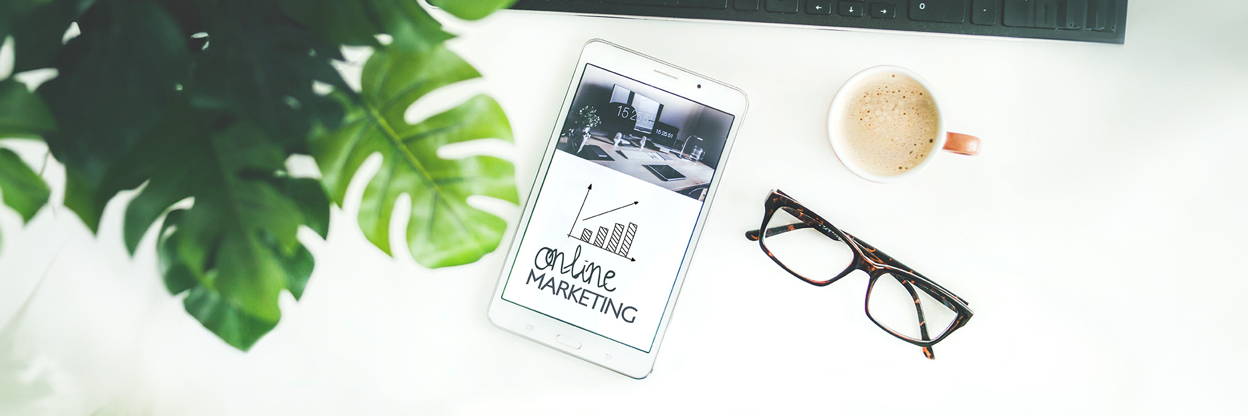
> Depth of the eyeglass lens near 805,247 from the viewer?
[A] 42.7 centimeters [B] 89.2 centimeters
[A] 42.7 centimeters
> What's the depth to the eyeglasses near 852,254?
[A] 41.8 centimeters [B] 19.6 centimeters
[A] 41.8 centimeters
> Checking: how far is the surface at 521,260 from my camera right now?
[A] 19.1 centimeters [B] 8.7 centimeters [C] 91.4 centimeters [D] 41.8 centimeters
[D] 41.8 centimeters
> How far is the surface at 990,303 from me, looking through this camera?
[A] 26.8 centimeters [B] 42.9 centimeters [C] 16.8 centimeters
[B] 42.9 centimeters
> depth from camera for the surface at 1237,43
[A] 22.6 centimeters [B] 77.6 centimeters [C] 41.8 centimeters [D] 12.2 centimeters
[C] 41.8 centimeters
